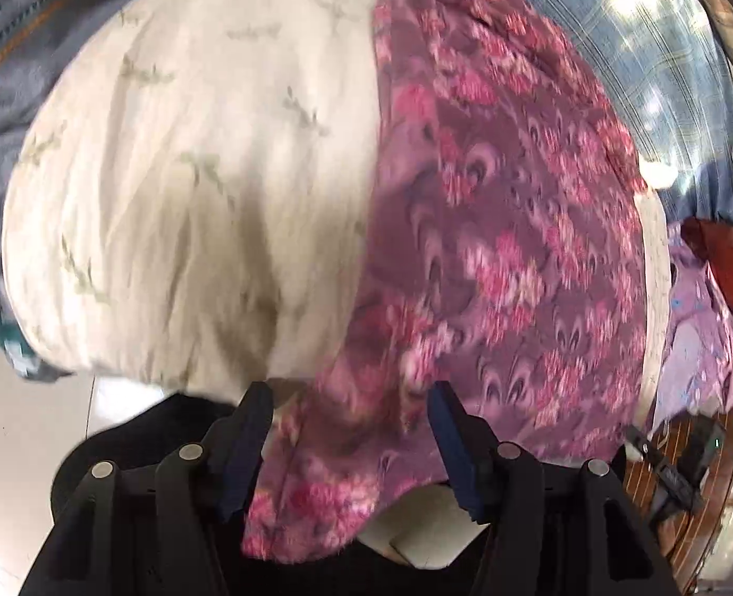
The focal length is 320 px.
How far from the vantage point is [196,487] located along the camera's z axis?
0.200 feet

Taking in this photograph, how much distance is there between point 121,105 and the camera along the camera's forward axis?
0.08 m

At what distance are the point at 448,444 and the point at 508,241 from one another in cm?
11.8

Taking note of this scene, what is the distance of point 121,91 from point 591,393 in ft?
1.21

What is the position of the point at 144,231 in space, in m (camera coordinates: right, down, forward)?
(-0.073, -0.022, 0.087)

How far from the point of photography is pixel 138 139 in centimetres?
8.3

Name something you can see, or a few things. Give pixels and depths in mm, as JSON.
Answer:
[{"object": "purple floral garment", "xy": [496, 254], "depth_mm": 159}]

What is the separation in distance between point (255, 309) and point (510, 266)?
0.13m

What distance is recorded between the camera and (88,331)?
8.4 centimetres

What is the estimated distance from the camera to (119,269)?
0.275ft

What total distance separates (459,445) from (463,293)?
0.08 meters

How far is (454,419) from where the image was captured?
90mm

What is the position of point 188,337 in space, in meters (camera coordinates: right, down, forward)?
(-0.063, 0.014, 0.102)

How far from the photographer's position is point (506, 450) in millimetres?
75

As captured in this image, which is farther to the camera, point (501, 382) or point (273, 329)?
point (501, 382)

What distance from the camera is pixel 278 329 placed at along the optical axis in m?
0.12

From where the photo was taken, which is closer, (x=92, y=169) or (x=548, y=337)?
(x=92, y=169)

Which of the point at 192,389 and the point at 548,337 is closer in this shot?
the point at 192,389
